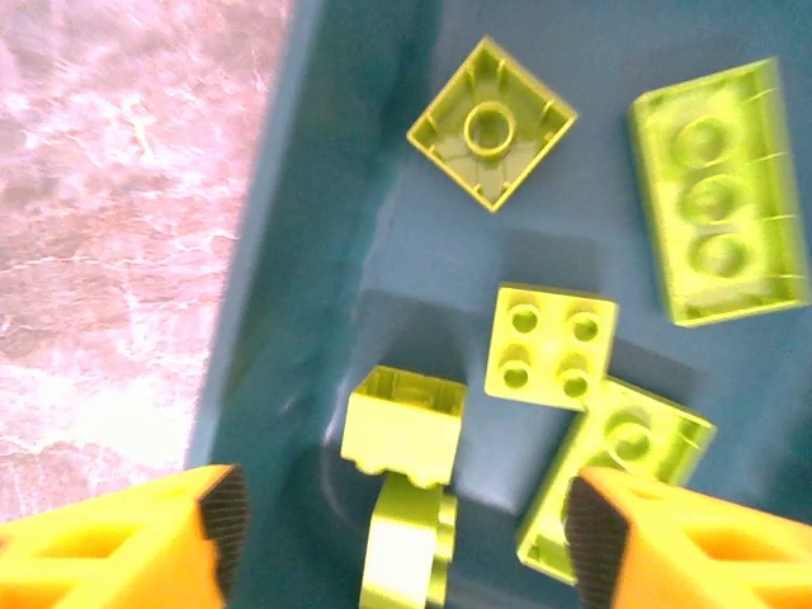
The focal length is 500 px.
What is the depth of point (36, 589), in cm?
5.6
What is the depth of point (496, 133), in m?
0.151
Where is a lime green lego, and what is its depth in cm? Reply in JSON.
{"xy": [495, 121], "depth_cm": 14.9}
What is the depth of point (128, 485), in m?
0.199
